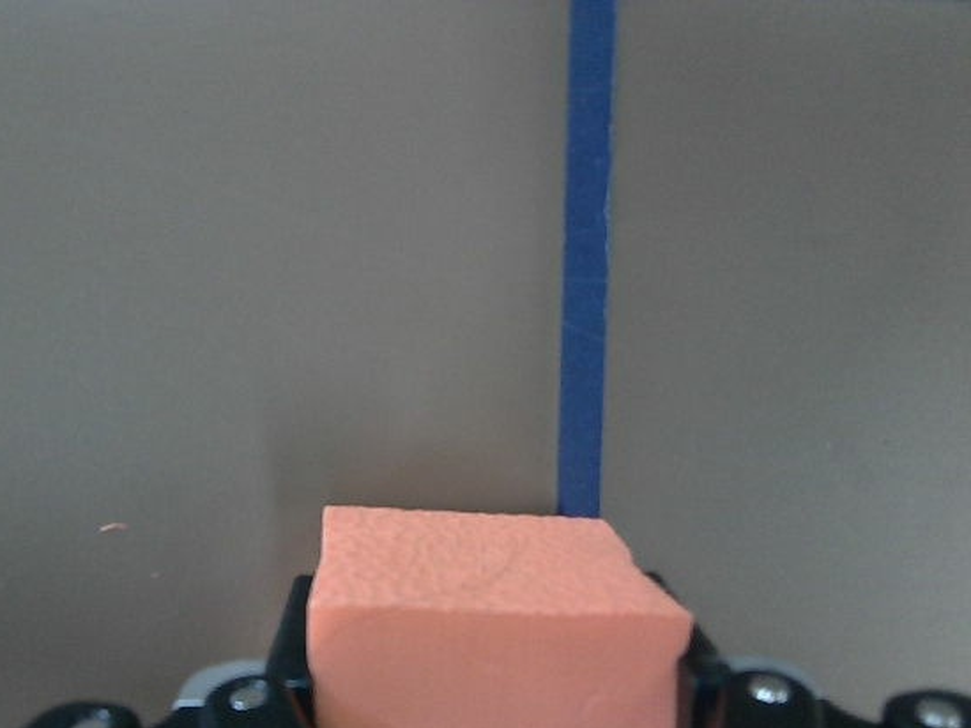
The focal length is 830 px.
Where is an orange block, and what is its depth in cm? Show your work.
Location: (494, 654)
Endpoints: (314, 675), (674, 691)
Apparent size = sqrt((674 - 314)^2 + (691 - 675)^2) = 360 px
Real size ≈ 5.2 cm
Distance from the camera = focal length * real size / apparent size = 830 * 5.2 / 360 = 12.0 cm
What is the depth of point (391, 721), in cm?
11.5
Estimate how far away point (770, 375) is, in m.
0.180
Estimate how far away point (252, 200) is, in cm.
16.2
